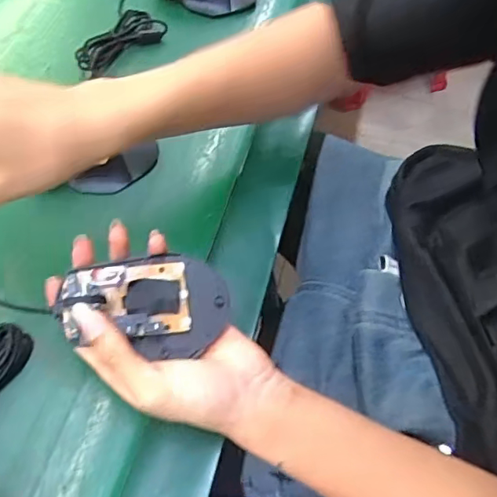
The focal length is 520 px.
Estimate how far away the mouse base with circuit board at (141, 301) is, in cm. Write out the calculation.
Edges: (53, 309), (230, 309)
Real span ≈ 11.2 cm
Span in pixels = 230 - 53 = 177 px
Depth = focal length · real span / span in pixels = 520 · 11.2 / 177 = 32.9 cm
